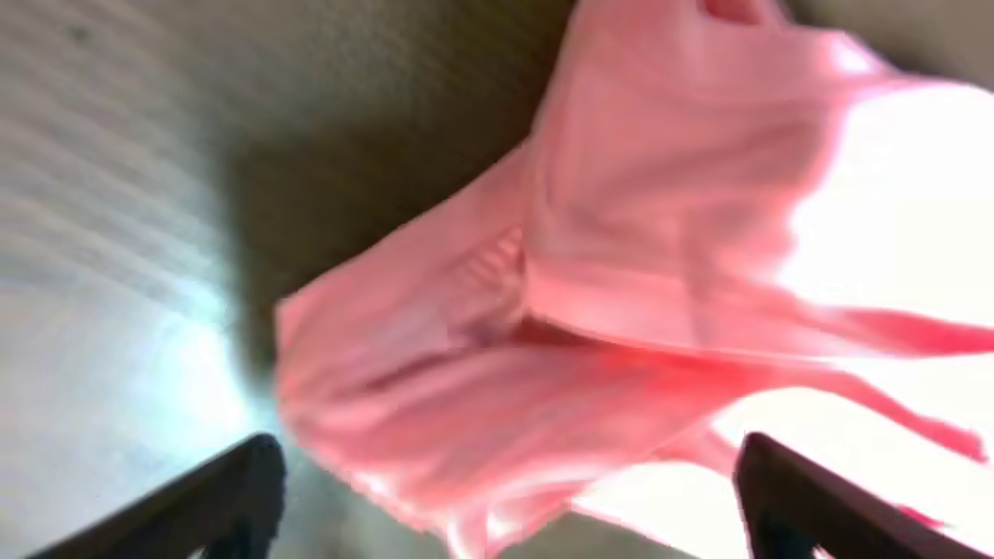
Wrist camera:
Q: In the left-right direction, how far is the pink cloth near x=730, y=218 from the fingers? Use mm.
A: right by 50 mm
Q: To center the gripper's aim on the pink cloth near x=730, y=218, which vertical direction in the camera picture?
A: up
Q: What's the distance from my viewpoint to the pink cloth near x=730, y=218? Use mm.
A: 107 mm
